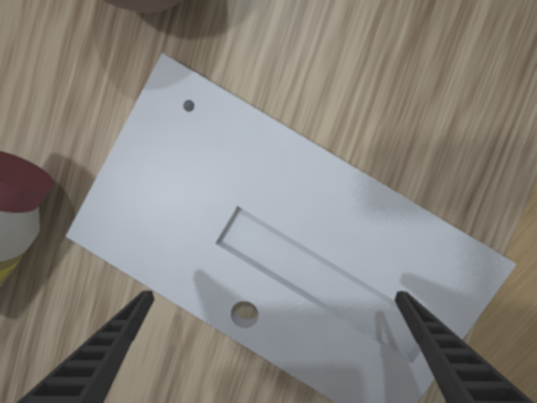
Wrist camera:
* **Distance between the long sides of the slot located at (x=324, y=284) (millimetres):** 22
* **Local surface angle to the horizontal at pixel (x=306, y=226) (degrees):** 0
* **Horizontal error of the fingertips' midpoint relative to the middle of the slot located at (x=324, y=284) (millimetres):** 25
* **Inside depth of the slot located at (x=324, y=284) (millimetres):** 5
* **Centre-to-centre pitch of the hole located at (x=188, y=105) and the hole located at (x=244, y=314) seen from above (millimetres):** 106
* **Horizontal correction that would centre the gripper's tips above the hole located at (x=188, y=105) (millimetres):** 92
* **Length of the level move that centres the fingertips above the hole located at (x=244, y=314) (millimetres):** 25
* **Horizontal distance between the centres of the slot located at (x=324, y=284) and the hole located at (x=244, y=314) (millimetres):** 43
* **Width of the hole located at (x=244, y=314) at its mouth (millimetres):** 14
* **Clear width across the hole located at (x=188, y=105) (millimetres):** 6
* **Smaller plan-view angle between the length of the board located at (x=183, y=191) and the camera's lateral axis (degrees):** 31
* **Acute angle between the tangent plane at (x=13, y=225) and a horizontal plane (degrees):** 80
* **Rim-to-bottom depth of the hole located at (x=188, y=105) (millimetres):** 6
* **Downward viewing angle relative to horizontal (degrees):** 85
